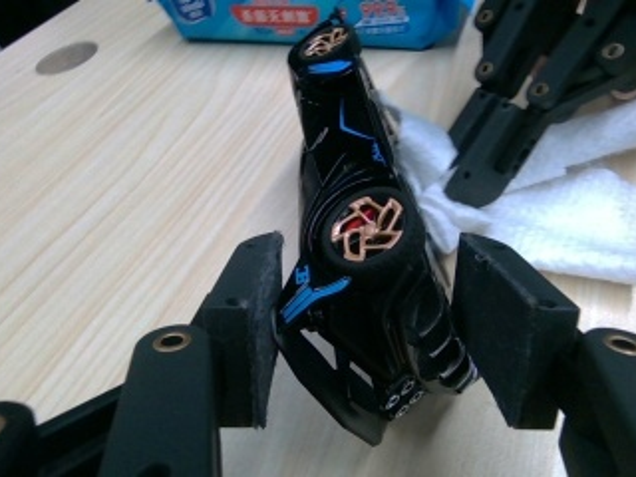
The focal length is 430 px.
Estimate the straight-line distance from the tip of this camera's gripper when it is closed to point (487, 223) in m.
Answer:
0.073

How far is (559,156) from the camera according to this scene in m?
0.170

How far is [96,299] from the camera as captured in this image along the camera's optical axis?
0.184 metres

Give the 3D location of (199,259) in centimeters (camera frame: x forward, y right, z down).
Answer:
(18.7, -5.1, 0.9)

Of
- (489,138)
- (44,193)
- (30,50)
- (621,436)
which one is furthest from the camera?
(30,50)

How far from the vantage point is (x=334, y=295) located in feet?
0.271

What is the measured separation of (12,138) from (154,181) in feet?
0.423

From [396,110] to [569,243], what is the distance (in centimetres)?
8.2

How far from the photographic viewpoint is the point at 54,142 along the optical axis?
0.882ft

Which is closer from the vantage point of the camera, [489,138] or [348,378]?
[348,378]

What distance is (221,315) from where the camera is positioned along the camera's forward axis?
6.9 cm

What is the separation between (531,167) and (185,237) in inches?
5.96

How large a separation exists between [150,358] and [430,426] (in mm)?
97

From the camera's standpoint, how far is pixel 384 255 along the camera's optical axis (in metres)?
0.079

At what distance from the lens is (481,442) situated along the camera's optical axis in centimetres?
12.4

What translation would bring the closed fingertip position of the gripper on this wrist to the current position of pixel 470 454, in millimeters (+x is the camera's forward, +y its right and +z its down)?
(9, 31, 55)

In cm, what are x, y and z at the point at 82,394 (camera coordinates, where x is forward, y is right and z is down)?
(15.8, -8.5, 5.6)

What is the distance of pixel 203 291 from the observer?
176mm

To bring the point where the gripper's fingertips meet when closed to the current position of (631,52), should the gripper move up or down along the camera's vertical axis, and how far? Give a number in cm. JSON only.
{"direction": "up", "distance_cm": 6.4}

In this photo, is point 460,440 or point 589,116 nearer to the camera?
point 460,440

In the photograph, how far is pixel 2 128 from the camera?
292 mm

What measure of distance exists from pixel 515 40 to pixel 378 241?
0.394ft

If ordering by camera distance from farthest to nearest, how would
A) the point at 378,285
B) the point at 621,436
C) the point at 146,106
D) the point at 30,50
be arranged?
the point at 30,50
the point at 146,106
the point at 378,285
the point at 621,436

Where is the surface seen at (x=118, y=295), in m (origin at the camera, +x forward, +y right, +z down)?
(0.183, -0.084, 0.024)

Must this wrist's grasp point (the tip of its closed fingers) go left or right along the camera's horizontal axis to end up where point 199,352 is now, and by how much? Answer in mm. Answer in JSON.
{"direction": "left", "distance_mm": 31}

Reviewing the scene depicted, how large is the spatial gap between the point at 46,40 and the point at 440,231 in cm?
39.4

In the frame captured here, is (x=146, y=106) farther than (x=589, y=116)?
Yes
